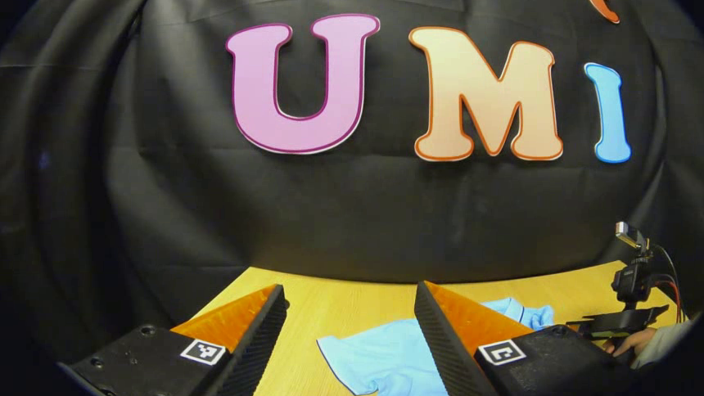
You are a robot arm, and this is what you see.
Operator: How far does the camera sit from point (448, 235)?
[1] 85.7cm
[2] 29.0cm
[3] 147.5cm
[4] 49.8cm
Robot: [4] 49.8cm
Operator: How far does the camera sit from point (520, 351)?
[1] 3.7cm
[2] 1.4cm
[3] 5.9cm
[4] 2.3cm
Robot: [3] 5.9cm
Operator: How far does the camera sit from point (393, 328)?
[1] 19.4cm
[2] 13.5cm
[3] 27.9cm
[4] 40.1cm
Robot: [4] 40.1cm
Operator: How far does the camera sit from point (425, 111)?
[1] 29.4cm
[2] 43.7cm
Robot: [2] 43.7cm
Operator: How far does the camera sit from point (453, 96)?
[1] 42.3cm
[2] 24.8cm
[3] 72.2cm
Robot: [1] 42.3cm
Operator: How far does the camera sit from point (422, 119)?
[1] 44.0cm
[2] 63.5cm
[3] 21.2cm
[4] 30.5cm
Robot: [1] 44.0cm
